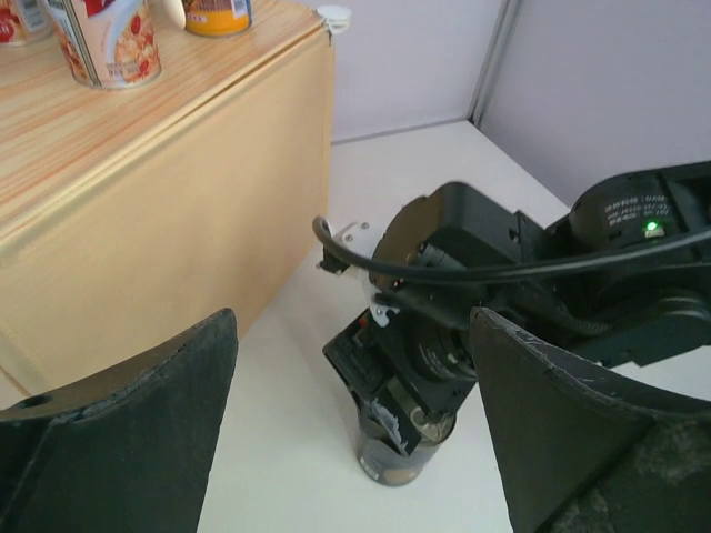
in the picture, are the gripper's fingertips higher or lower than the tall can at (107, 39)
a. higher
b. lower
b.
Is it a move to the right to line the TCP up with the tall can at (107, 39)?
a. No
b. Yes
a.
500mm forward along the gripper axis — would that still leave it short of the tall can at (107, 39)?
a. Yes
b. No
b.
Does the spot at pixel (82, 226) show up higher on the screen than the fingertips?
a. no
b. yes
b.
